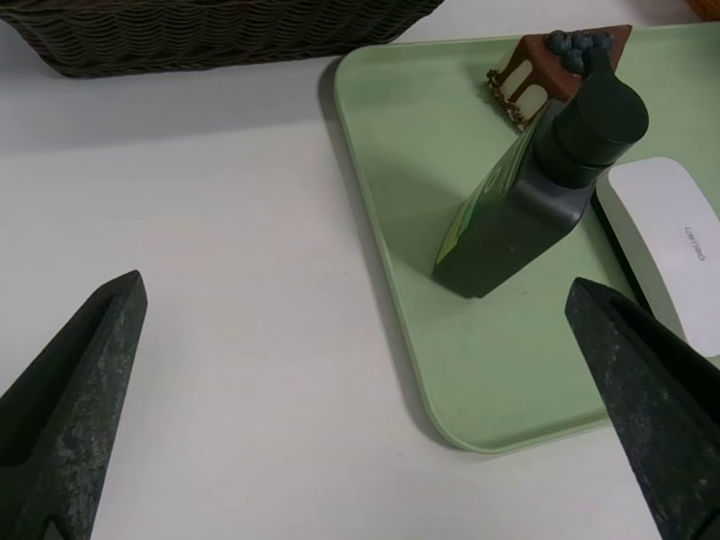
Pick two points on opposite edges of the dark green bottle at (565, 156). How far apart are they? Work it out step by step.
Real span: about 13.7 cm
Edges: (457, 292), (624, 84)
Span in the image = sqrt((624 - 457)^2 + (292 - 84)^2) = 267 px
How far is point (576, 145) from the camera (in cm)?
22.9
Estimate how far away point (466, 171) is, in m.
0.368
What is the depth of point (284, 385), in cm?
30.7
